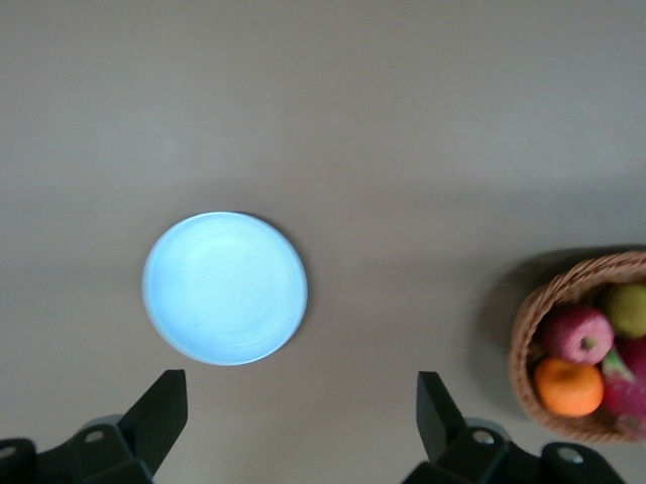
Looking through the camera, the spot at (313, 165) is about forty-eight centimetres away.
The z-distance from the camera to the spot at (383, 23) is forty-five centimetres.
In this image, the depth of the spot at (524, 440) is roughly fifty-six centimetres.
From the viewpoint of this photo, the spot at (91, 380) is fifty-four centimetres away.
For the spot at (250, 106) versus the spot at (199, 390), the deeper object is the spot at (199, 390).
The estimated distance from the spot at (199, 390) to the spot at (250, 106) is thirty-eight centimetres.
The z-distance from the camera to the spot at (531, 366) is fifty-one centimetres.
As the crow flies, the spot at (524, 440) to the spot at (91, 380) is sixty-two centimetres.
